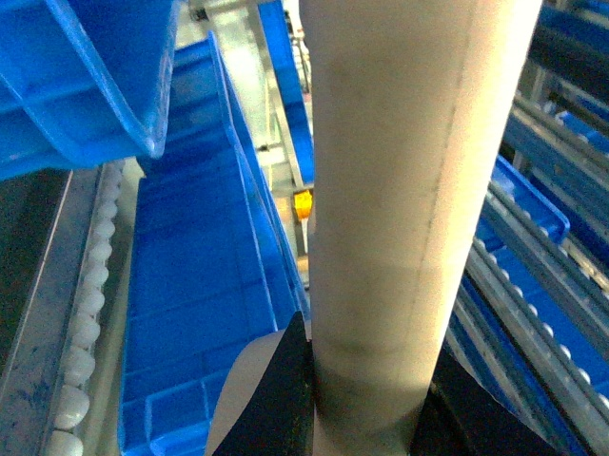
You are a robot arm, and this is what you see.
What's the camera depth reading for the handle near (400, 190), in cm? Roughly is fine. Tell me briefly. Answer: Close to 6 centimeters.
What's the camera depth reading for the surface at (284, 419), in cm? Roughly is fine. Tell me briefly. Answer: Close to 6 centimeters.
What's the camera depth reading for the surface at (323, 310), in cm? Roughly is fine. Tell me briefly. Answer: Close to 7 centimeters.
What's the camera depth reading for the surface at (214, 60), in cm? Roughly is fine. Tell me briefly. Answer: Close to 71 centimeters.
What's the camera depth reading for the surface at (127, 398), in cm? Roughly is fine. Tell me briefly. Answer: Close to 36 centimeters.
